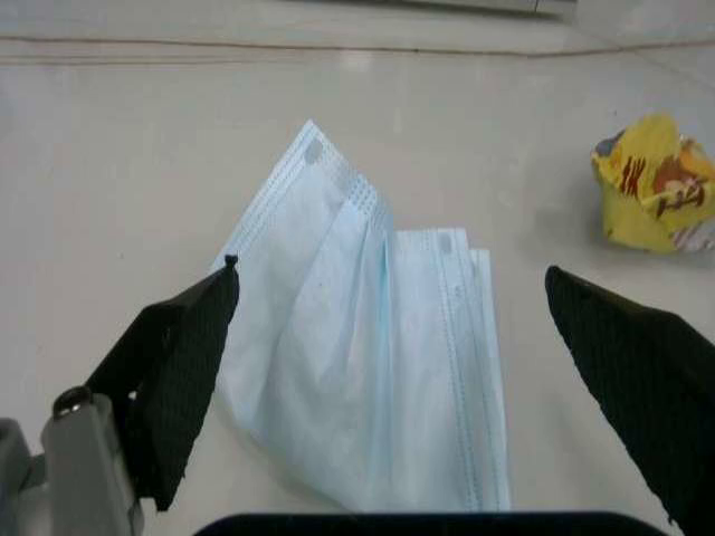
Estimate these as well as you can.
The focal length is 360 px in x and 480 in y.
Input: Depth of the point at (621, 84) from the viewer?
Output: 28.0 cm.
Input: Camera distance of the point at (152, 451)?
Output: 7.2 cm.
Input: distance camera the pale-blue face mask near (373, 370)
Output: 15.0 cm.
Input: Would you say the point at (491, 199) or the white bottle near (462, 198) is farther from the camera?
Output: Can't see any white bottle.
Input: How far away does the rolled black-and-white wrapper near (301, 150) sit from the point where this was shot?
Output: Rolled black-and-white wrapper not found.
